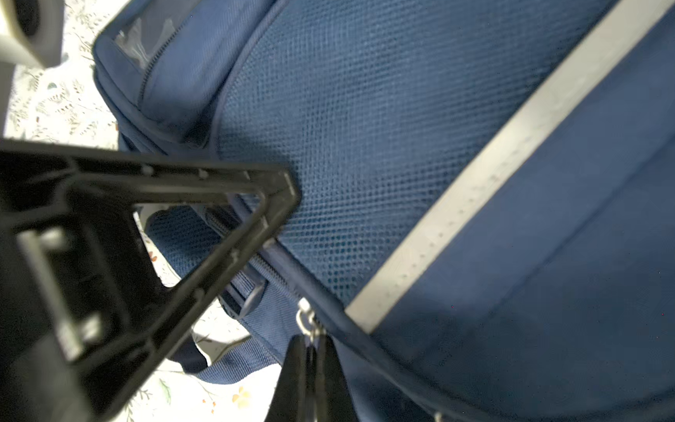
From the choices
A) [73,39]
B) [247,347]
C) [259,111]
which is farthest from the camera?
[73,39]

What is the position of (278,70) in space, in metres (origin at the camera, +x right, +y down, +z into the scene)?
(-0.024, -0.052, 0.101)

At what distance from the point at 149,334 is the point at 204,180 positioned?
0.146 feet

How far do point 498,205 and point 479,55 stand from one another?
1.58 inches

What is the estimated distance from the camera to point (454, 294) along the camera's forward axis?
0.078 meters

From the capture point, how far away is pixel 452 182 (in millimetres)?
77

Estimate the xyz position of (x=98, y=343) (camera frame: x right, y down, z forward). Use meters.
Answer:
(-0.056, 0.029, 0.057)

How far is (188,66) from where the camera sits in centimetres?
11.9

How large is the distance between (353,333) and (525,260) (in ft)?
0.164

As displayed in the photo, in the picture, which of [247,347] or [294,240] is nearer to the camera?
[294,240]

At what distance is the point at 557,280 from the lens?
69mm

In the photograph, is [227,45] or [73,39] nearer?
[227,45]

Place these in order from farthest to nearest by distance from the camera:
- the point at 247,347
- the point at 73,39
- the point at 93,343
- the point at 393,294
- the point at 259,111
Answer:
the point at 73,39 → the point at 247,347 → the point at 259,111 → the point at 393,294 → the point at 93,343

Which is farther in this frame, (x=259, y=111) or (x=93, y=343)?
(x=259, y=111)

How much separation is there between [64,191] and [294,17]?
9.3 cm

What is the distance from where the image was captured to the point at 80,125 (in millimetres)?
299

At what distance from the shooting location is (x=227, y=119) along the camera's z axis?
11.0 cm

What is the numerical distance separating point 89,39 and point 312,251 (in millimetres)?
482

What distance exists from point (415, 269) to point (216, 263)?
6.2cm

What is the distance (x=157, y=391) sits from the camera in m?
0.214

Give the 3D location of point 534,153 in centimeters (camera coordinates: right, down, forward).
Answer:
(4.9, -1.4, 7.0)

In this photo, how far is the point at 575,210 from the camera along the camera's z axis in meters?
0.067

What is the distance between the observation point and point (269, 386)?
19.9 cm
